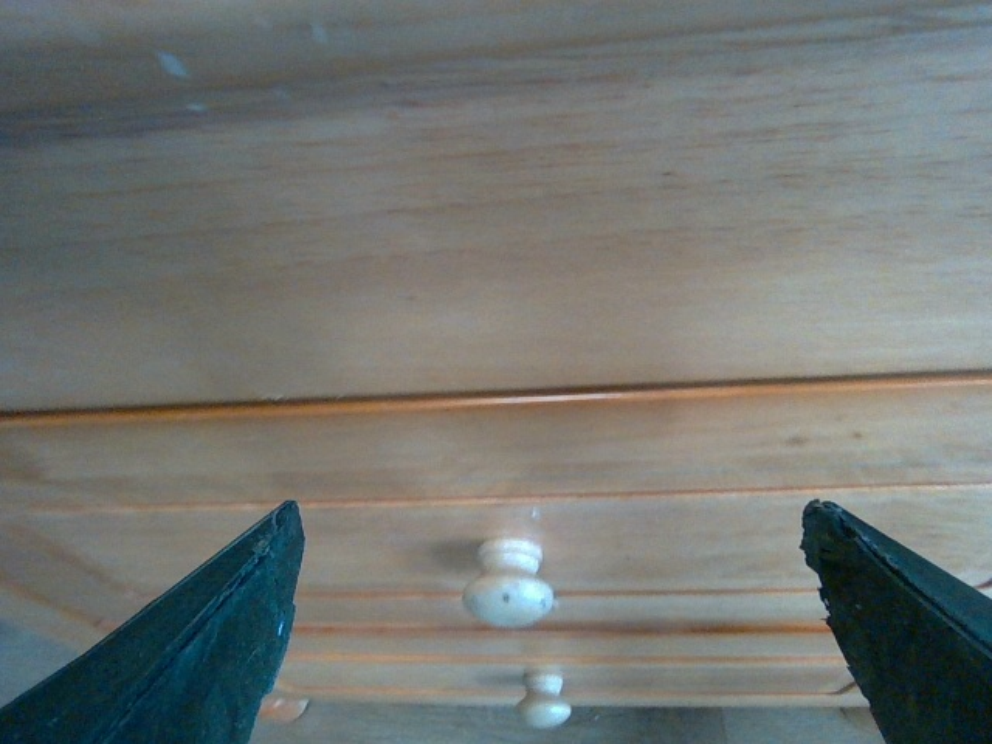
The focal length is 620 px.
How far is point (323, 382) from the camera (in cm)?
11.4
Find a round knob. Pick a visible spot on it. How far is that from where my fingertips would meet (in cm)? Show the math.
Where the fingertips would meet: pixel (545, 518), depth ~ 10.0 cm
Round knob: pixel (507, 597), depth ~ 16.2 cm
Forward = object depth - fingertip depth = 16.2 - 10.0 = 6.2 cm
Right of the fingertips ~ -0.5 cm
Down from the fingertips ~ 3.5 cm
Straight-line distance = sqrt(forward**2 + right**2 + down**2) = sqrt(6.2**2 + (-0.5)**2 + 3.5**2) = 7.1 cm
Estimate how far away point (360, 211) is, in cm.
8.1
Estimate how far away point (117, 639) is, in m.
0.068
